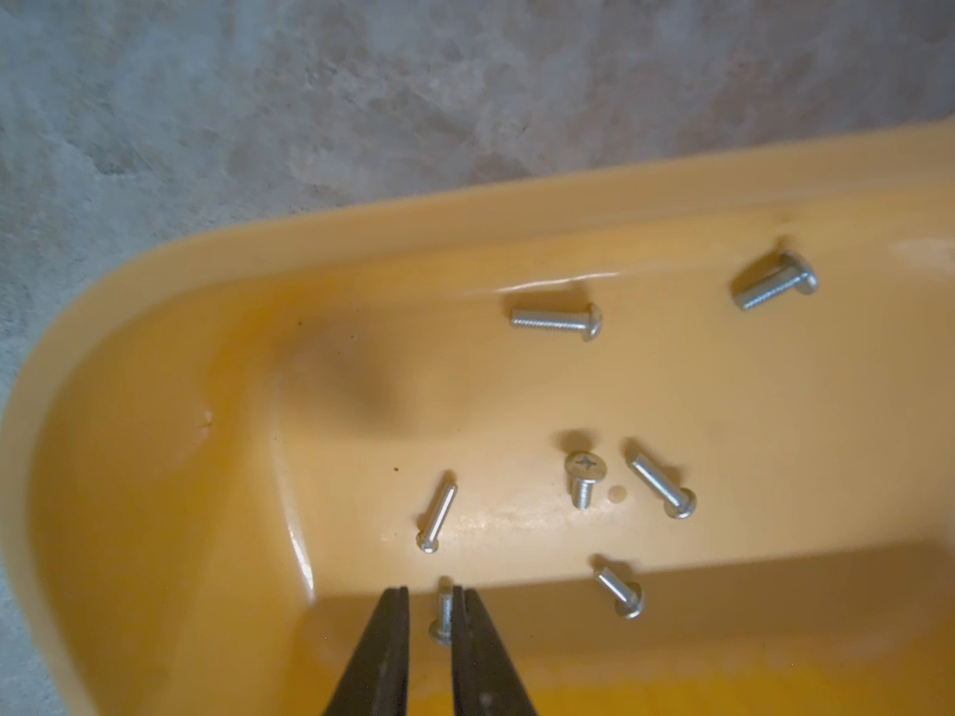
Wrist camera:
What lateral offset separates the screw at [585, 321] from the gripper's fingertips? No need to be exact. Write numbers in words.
right: four centimetres
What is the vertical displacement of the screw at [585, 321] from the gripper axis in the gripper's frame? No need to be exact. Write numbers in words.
up: five centimetres
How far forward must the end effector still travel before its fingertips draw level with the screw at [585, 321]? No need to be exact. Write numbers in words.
four centimetres
